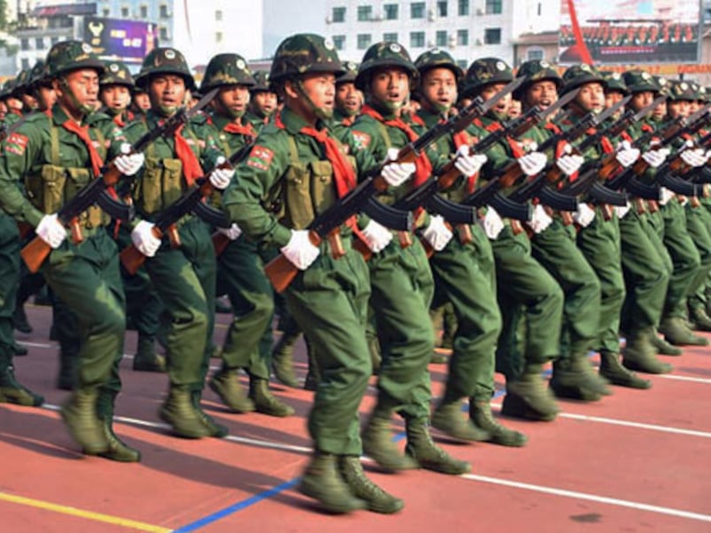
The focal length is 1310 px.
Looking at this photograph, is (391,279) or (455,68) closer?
(391,279)

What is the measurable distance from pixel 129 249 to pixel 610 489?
9.72 ft

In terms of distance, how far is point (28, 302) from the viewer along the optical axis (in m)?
14.0

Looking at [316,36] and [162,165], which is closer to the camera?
[316,36]

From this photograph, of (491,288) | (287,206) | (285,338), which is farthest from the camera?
(285,338)

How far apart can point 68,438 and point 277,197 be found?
2064 millimetres

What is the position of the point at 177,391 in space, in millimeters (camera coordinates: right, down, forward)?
(-992, 699, 7297)

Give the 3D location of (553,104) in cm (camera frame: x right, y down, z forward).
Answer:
(125, -102, 827)

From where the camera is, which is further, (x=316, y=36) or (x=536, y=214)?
(x=536, y=214)

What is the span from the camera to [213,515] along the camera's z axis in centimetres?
574

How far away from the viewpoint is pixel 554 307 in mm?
7692

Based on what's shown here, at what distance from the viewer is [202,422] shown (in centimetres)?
726

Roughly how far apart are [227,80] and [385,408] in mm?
3059

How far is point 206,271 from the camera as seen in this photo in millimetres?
7511

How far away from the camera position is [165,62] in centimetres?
823

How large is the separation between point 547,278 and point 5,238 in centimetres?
352

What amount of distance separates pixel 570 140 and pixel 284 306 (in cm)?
312

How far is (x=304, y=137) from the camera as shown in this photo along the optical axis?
6.11 metres

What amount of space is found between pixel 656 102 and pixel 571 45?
66489 millimetres

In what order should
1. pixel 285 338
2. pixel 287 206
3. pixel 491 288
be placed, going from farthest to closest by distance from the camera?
pixel 285 338, pixel 491 288, pixel 287 206

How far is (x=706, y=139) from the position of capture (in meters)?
11.1

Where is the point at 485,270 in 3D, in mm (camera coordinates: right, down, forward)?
(706, 24, 7110)

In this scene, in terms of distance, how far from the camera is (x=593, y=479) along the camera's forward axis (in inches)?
257
